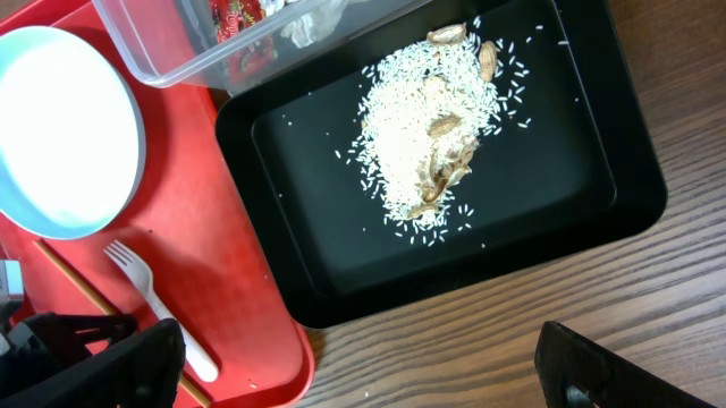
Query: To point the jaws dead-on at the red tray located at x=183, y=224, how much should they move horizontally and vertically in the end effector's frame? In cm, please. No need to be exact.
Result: left 16, down 8
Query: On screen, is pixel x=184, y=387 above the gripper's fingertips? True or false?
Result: false
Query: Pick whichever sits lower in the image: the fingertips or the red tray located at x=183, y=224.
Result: the fingertips
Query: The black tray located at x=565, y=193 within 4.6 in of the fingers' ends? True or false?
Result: false
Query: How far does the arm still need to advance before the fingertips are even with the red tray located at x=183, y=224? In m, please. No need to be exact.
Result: 0.22
